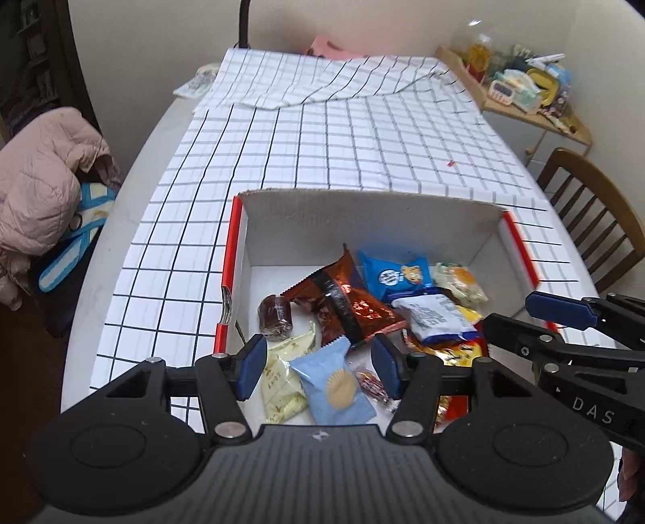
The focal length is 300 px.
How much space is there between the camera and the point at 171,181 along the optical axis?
40.9 cm

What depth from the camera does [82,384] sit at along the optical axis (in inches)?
9.21

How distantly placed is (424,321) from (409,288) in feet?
0.168

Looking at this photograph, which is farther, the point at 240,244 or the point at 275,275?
the point at 275,275

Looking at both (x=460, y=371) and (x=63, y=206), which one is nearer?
(x=460, y=371)

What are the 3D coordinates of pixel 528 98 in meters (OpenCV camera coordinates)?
(0.642, -0.522, 0.649)

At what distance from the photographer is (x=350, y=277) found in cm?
27.3

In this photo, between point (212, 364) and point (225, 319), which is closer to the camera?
point (212, 364)

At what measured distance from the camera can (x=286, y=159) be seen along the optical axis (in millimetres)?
450

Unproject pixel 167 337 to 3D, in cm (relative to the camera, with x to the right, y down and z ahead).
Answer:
(-15.7, 7.2, 27.9)

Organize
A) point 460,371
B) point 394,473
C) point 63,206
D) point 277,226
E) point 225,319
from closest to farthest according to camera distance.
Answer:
1. point 394,473
2. point 460,371
3. point 225,319
4. point 277,226
5. point 63,206

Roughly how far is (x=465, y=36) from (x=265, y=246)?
0.933 meters

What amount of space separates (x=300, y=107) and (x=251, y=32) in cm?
46.6

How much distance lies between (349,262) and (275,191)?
0.314 ft

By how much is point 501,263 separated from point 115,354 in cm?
42.7

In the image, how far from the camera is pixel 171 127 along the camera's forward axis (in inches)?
19.69

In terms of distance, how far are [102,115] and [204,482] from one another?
1279 millimetres

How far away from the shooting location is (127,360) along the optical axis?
259mm

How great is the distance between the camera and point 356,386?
0.804 ft

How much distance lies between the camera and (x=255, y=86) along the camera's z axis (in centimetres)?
60.3

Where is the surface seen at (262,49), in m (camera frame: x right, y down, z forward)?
(-0.181, -0.698, 0.765)

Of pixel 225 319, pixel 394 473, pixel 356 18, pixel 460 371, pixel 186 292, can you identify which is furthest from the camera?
pixel 356 18

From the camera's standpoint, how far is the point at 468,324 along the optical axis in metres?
0.252
